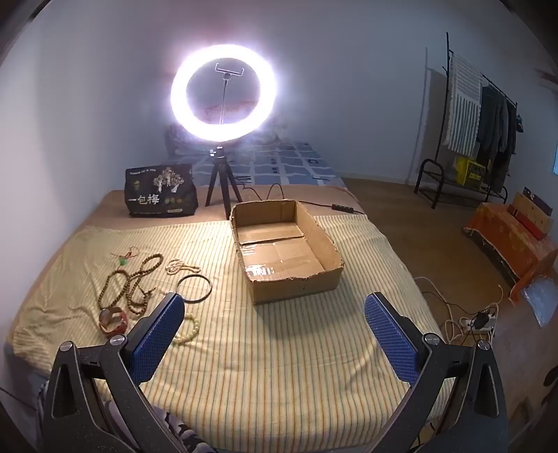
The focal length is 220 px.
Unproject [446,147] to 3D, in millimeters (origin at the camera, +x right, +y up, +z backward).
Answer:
(1608, 785, -1409)

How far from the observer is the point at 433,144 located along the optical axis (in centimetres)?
168.0

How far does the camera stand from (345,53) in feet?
4.173

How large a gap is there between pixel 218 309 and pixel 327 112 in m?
1.804

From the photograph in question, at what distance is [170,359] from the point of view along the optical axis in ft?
0.832

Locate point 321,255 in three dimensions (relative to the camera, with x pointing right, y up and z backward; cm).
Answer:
(9.8, -5.0, -43.9)

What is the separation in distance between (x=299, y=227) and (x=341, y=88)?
1.610 meters

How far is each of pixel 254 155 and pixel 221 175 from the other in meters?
0.735

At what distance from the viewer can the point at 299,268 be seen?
0.422 m

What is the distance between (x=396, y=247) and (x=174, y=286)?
1.114m

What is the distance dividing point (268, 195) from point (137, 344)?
68.6cm

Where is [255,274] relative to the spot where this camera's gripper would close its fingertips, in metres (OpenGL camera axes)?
(-0.037, -0.045, -0.278)

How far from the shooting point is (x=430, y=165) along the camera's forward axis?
167.7 centimetres

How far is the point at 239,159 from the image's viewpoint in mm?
1148

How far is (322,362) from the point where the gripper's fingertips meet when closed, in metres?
0.218

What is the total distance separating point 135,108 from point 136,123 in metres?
0.082

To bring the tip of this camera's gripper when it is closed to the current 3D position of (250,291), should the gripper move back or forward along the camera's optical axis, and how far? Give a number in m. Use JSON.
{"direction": "forward", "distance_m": 0.213}

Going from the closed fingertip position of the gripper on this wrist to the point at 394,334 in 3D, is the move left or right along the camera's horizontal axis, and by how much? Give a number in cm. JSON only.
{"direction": "right", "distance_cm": 5.0}

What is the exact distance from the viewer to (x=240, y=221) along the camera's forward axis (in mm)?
537

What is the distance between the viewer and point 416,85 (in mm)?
1357

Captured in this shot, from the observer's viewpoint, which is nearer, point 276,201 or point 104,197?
point 276,201

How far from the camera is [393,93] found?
1.448 metres

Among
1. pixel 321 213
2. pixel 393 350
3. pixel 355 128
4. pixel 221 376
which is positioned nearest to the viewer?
pixel 393 350

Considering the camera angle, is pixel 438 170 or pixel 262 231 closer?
pixel 262 231

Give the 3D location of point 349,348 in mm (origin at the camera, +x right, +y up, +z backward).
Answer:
(117, -182, -283)

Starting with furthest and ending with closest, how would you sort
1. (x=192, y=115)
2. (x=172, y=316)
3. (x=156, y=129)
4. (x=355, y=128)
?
(x=355, y=128), (x=156, y=129), (x=192, y=115), (x=172, y=316)
